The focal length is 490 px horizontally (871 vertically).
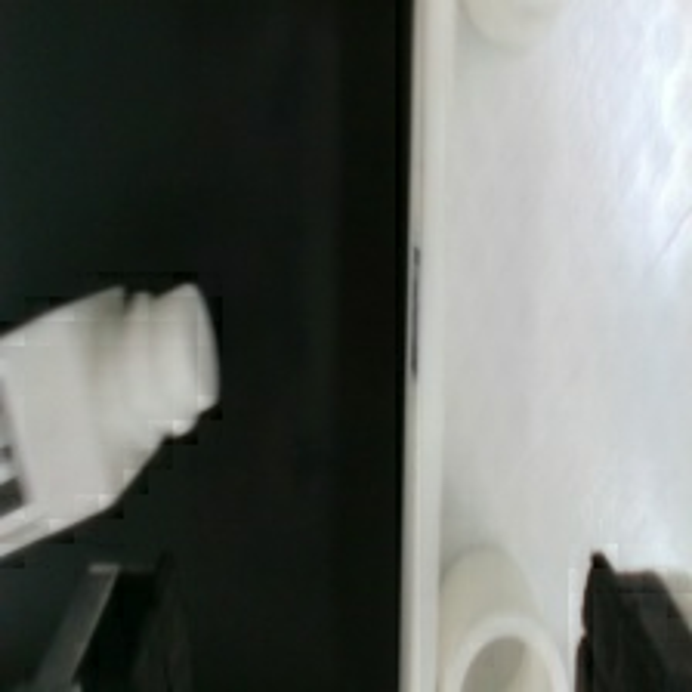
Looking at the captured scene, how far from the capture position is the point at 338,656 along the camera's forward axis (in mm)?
170

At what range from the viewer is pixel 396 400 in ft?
0.533

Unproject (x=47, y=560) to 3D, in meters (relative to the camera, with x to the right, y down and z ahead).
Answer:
(-0.104, 0.043, 0.169)

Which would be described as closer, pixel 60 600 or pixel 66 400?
pixel 66 400

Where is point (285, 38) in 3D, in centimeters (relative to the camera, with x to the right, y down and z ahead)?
(-2.0, -5.3, 15.2)

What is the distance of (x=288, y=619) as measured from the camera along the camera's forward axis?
0.556 feet

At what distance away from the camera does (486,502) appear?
16.3 centimetres

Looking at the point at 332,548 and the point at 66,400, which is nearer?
the point at 66,400

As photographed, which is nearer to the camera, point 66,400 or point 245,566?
point 66,400

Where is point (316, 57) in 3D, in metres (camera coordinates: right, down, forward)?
(-0.011, -0.050, 0.152)

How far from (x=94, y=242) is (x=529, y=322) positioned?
0.467ft

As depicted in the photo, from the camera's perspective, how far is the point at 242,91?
6.06 inches

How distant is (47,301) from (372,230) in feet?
0.354

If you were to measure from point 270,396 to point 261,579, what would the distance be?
0.119ft

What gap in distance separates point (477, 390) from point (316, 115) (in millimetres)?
72

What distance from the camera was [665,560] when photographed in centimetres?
16.3

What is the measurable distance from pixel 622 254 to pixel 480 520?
6.6cm

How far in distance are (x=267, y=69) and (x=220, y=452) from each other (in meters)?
0.072

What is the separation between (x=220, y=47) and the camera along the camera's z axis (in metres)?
0.153

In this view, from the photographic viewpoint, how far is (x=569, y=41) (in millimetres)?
150

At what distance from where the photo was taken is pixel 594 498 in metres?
0.162
